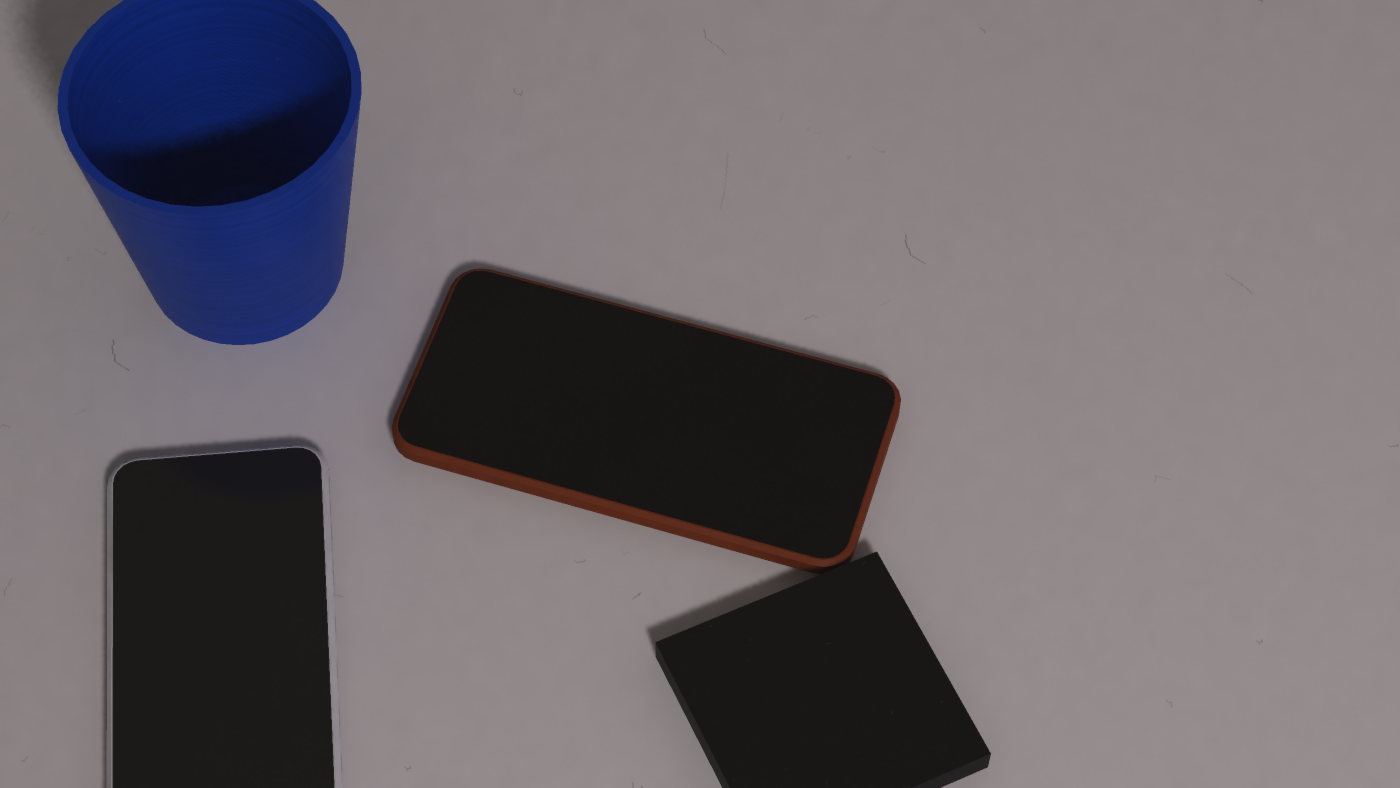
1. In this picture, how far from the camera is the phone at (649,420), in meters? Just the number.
0.935
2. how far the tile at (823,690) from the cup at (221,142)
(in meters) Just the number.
0.270
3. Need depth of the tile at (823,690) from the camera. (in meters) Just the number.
0.885
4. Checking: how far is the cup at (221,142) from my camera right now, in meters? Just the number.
0.970
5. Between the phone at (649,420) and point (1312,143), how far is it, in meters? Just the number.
0.251
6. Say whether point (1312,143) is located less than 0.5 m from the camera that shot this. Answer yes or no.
no
